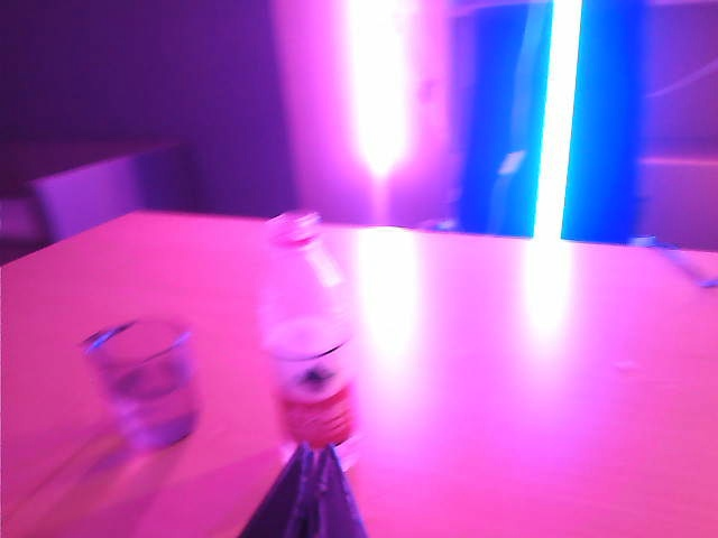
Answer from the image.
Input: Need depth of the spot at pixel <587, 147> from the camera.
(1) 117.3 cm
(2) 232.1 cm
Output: 1
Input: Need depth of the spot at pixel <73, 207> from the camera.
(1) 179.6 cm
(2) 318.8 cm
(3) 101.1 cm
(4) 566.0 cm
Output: 1
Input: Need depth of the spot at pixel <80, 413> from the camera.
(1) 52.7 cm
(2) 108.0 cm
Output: 1
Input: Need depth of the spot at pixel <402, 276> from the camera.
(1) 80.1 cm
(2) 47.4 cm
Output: 1
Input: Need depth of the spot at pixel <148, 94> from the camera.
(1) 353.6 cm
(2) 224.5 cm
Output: 2
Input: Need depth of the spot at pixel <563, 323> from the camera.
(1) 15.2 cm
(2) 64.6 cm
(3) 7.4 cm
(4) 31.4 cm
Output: 2
